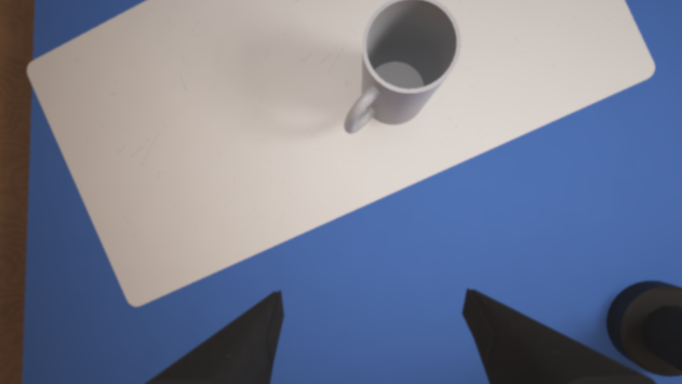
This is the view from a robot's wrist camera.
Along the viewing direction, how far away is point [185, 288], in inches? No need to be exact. 14 inches
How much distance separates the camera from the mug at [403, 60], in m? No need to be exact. 0.31 metres
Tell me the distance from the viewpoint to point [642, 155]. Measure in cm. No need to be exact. 31 centimetres
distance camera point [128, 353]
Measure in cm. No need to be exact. 35 centimetres
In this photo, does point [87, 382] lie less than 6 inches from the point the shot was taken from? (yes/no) No
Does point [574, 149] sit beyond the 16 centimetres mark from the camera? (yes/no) Yes
